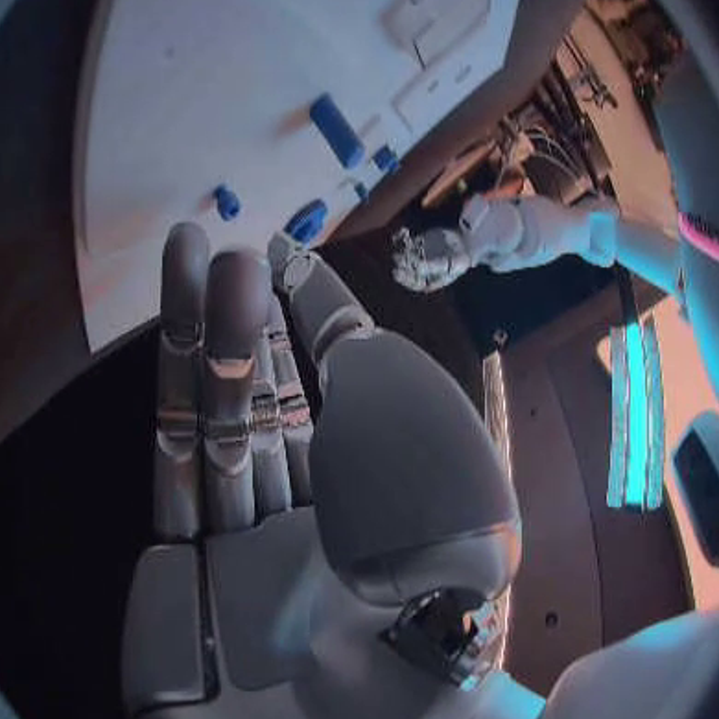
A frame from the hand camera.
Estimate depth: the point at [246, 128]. 10.3 centimetres
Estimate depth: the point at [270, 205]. 19.4 centimetres
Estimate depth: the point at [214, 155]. 10.2 centimetres
